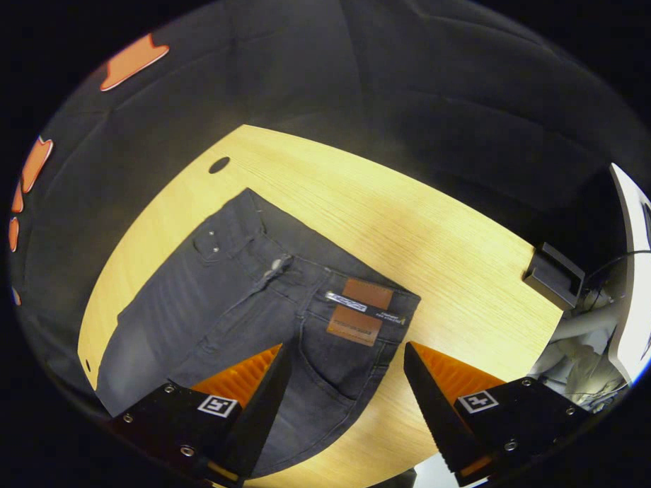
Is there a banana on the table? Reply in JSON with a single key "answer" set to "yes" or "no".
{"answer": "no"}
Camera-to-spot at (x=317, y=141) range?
67.3 cm
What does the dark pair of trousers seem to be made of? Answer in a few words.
Dark denim fabric
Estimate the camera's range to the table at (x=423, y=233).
24.6 cm
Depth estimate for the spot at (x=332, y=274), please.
22.1 cm
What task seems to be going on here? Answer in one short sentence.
A gripper seems to be handling or folding a garment laid on a table.
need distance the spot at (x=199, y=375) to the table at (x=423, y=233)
32.9 cm
